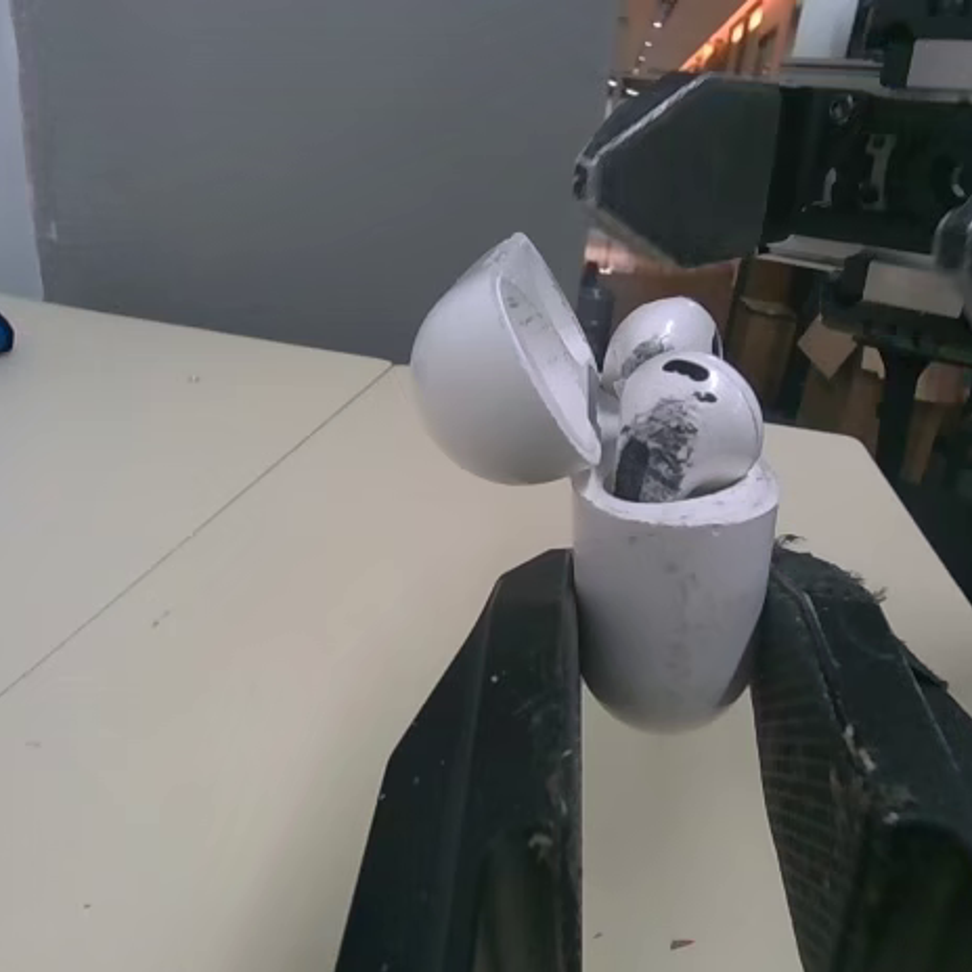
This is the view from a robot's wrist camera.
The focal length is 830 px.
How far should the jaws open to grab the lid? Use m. 0.018 m.
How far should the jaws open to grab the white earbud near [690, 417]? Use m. 0.013 m.
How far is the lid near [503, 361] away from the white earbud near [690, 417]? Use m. 0.018 m.
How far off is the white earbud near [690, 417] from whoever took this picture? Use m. 0.076 m.
